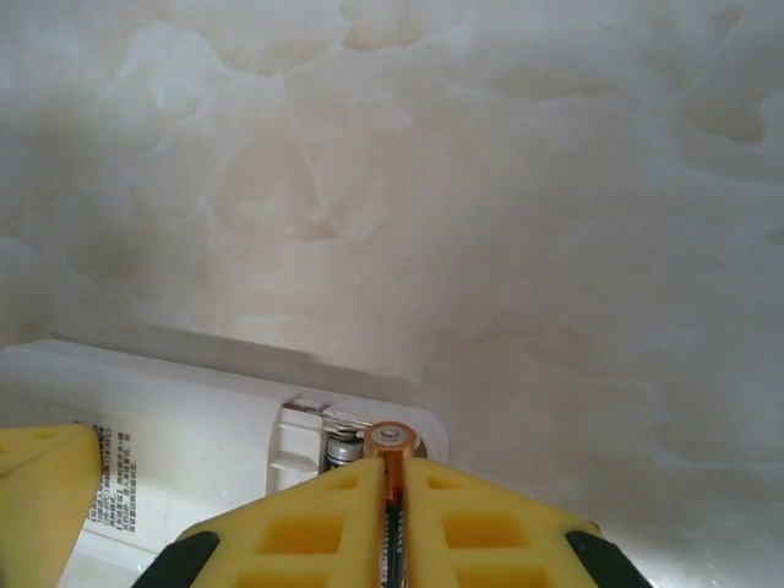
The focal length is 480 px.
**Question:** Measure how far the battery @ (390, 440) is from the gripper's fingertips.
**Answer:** ~0.8 centimeters

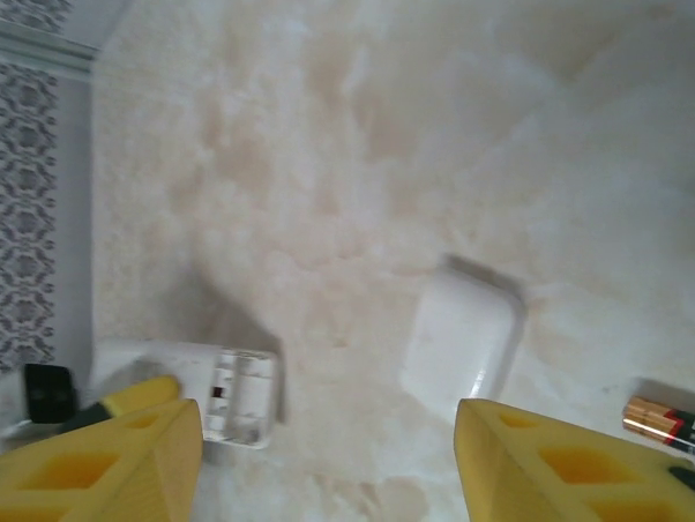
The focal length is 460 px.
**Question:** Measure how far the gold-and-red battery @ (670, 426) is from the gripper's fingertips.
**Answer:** ~9.5 centimeters

